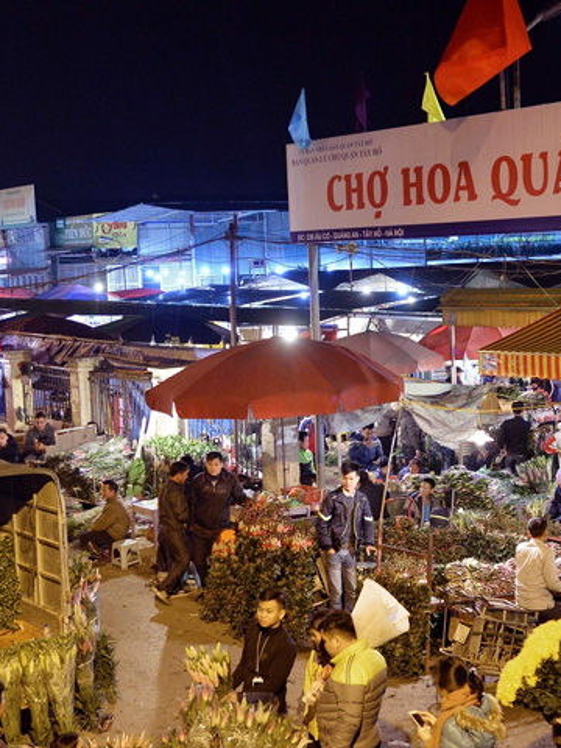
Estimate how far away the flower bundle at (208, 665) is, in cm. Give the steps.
Endpoints: (217, 643), (218, 691)
Actual span ~ 29.0 cm
Apparent span = sqrt((218 - 217)**2 + (691 - 643)**2) = 48 px
Focal length ~ 1020 px
Distance = focal length * actual span / apparent span = 1020 * 29.0 / 48 = 616.2 cm
